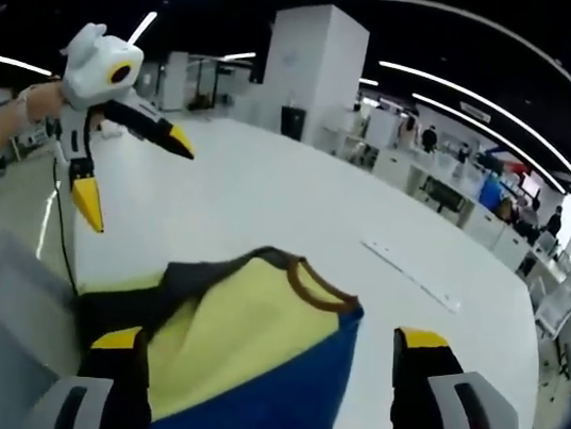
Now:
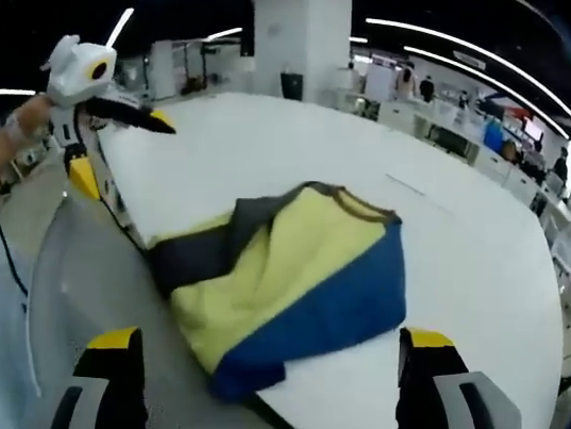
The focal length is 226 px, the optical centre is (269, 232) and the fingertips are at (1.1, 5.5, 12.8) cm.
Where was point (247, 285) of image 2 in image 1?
[157, 367]
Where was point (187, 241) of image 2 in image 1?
[113, 298]
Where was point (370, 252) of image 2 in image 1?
[314, 352]
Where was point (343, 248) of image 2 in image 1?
[283, 341]
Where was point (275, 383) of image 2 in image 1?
out of view
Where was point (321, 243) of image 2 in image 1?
[256, 331]
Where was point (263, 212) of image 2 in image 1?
[195, 282]
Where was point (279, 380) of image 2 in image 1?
out of view
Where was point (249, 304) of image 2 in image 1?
[155, 389]
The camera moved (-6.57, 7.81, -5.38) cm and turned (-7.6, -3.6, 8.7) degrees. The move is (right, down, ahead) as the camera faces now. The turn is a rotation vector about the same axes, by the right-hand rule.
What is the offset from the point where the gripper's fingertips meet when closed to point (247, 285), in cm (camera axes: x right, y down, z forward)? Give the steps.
Match in image 1: (157, 367)
Lens distortion: too large to triangulate
Depth ≈ 28.8 cm
Right of the camera ≈ -3.0 cm
Down from the camera ≈ 7.0 cm
Offset = (right, down, depth) − fingertips = (-3.0, 7.0, 28.8) − (1.1, 5.5, 12.8) = (-4.1, 1.5, 16.0) cm
Between the fingers? no
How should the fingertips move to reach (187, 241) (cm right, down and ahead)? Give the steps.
Match in image 1: (113, 298)
Lens distortion: too large to triangulate
Depth ≈ 34.2 cm
Right of the camera ≈ -13.0 cm
Down from the camera ≈ 1.4 cm
Offset = (right, down, depth) − fingertips = (-13.0, 1.4, 34.2) − (1.1, 5.5, 12.8) = (-14.1, -4.1, 21.4) cm
Between the fingers? no
